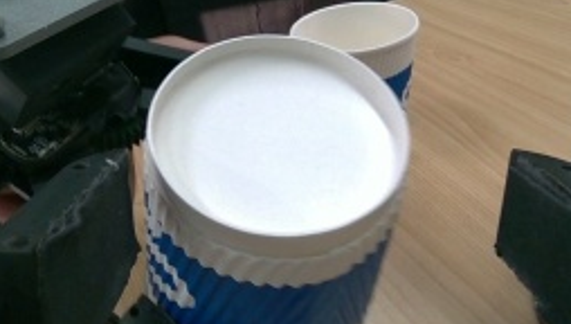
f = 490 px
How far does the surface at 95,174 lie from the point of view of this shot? around 83 mm
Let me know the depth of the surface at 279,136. around 115 mm
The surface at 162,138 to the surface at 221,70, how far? around 24 mm
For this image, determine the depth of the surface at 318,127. around 117 mm
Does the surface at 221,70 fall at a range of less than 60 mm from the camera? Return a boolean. false
